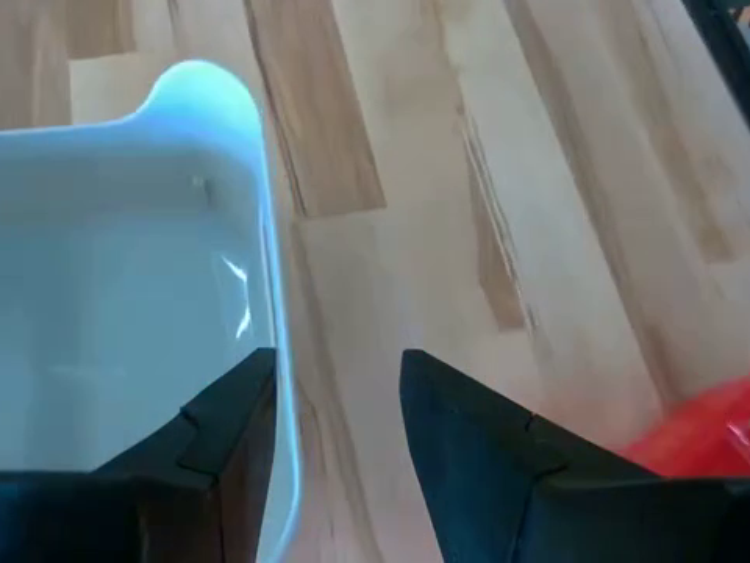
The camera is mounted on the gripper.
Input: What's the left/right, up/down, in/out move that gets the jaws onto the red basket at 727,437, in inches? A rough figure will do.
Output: 6 in right, then 2 in down, then 2 in forward
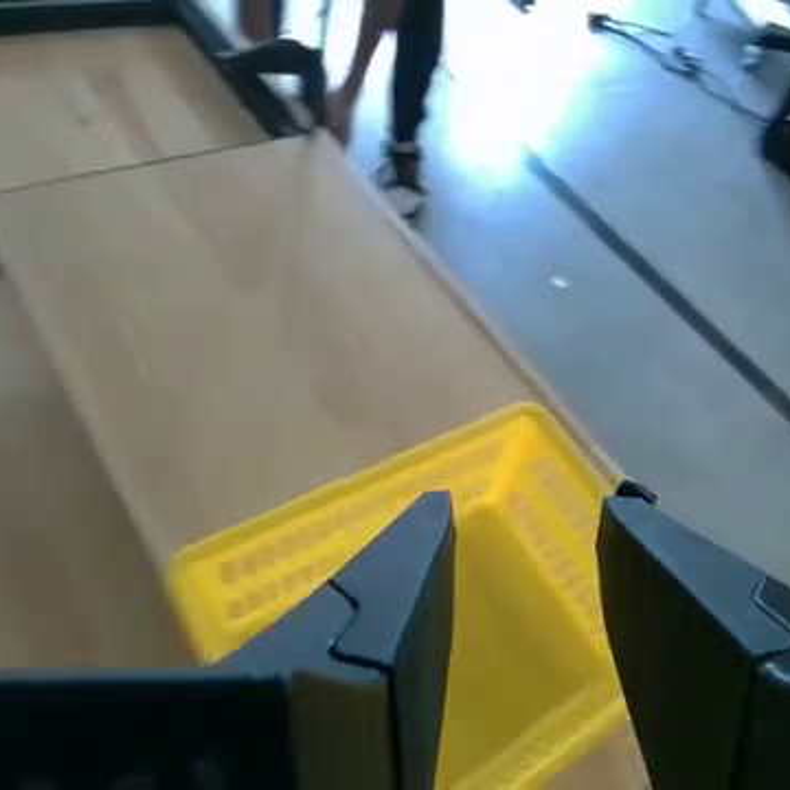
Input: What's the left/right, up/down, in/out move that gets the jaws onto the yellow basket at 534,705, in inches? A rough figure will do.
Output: 1 in right, then 6 in down, then 5 in forward
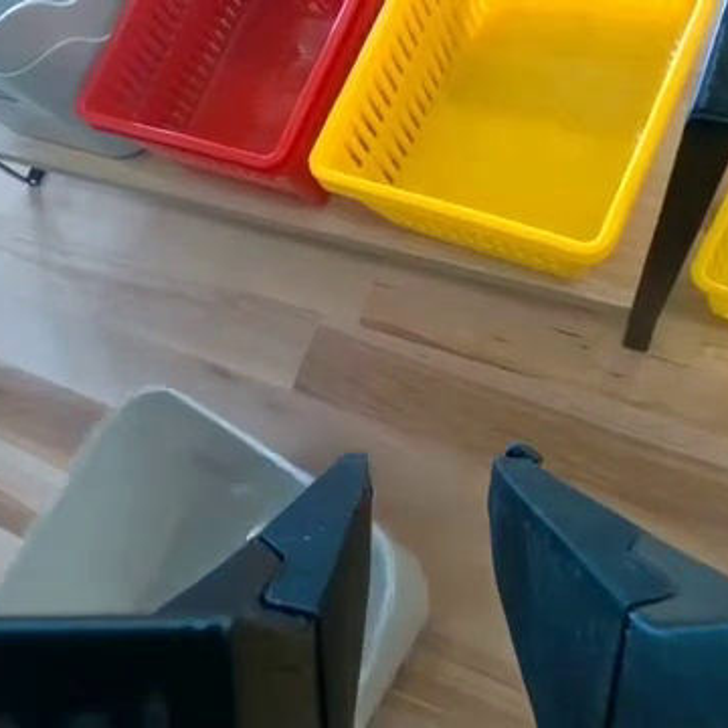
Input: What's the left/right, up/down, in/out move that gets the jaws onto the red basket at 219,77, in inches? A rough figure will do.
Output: 4 in left, then 3 in up, then 11 in forward
